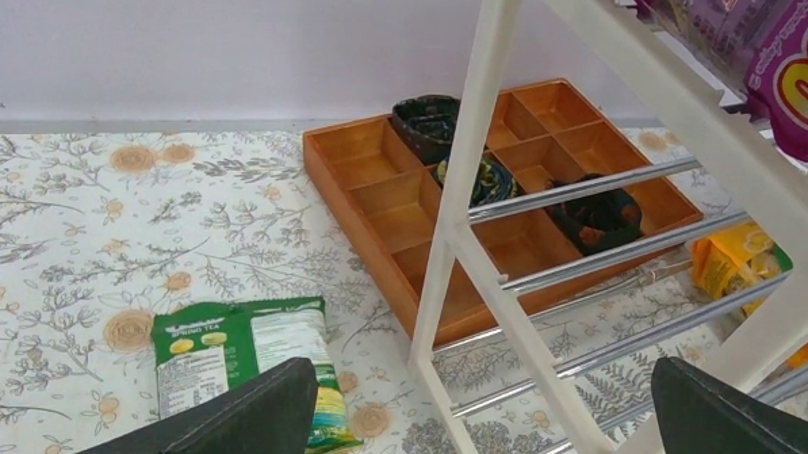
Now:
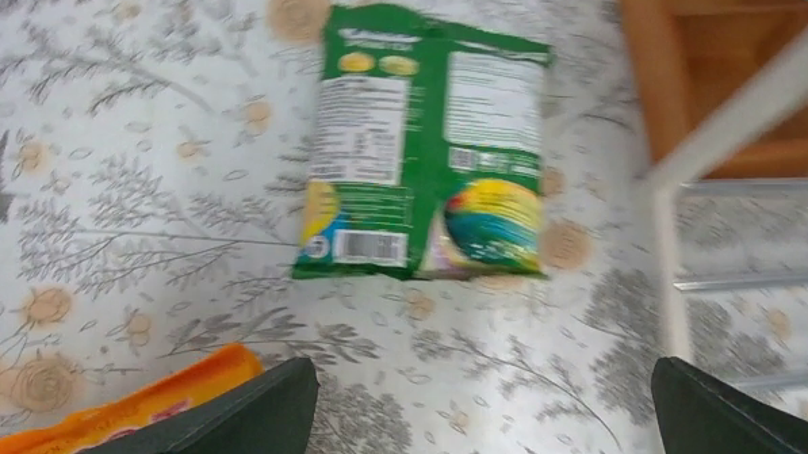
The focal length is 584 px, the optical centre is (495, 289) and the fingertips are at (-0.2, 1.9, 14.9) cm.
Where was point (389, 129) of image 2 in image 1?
[216, 381]
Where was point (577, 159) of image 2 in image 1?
[362, 360]
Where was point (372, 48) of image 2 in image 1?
[192, 333]
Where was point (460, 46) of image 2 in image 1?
[256, 314]
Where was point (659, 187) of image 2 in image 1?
[418, 360]
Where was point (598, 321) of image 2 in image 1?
out of view
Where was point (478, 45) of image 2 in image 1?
[268, 309]
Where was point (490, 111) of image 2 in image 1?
[287, 347]
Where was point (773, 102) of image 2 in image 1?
[435, 287]
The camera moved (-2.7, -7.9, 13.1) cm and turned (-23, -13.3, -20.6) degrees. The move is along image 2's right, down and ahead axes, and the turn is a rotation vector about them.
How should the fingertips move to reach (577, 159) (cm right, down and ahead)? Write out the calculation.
Match in image 1: (362, 360)
Lens distortion: small
Without the rotation = (362, 360) rotated by (23, 13.3, 20.6) degrees = (522, 98)
Shift in y = 98 − 159 = -61 px
Pixels from centre = 98 − 289 = -191 px
Depth = (focal length × move down − pixels from centre × move ahead) / shift = (584 × (-7.9) − (-191) × 13.1) / (-61) = (-4613.6 − (-2502.1)) / (-61) = -2111.5 / (-61) = 34.6 cm
Right of the camera = (x − centre x) × depth / focal length = (577 − 495) × 34.6 / 584 = 4.9 cm
Down from the camera = (y − centre y) × depth / focal length = (159 − 289) × 34.6 / 584 = -7.7 cm
Offset = (right, down, depth) − fingertips = (4.9, -7.7, 34.6) − (-0.2, 1.9, 14.9) = (5.1, -9.6, 19.7) cm
Would closing now pinch that exact spot? no
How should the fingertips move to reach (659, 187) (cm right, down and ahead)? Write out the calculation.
Match in image 1: (418, 360)
Lens distortion: small
Without the rotation = (418, 360) rotated by (23, 13.3, 20.6) degrees = (576, 117)
Shift in x = 576 − 659 = -83 px
Pixels from centre = 576 − 495 = 81 px
Depth = (focal length × move right − pixels from centre × move ahead) / shift = (584 × (-2.7) − 81 × 13.1) / (-83) = (-1576.8 − 1061.1) / (-83) = -2637.9 / (-83) = 31.8 cm
Right of the camera = (x − centre x) × depth / focal length = (659 − 495) × 31.8 / 584 = 8.9 cm
Down from the camera = (y − centre y) × depth / focal length = (187 − 289) × 31.8 / 584 = -5.6 cm
Offset = (right, down, depth) − fingertips = (8.9, -5.6, 31.8) − (-0.2, 1.9, 14.9) = (9.1, -7.5, 16.9) cm
Would closing now pinch that exact spot? no
